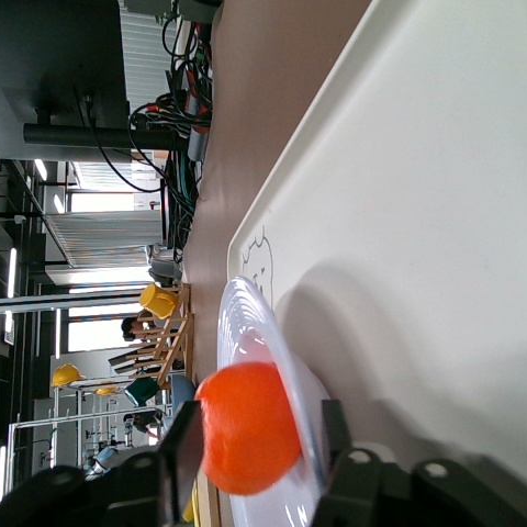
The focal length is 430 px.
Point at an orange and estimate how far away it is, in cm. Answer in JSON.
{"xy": [250, 436], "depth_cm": 20.9}
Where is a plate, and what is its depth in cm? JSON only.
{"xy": [244, 328], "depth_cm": 28.3}
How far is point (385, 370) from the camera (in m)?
0.17
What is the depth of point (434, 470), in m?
0.11
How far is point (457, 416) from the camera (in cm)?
12.8
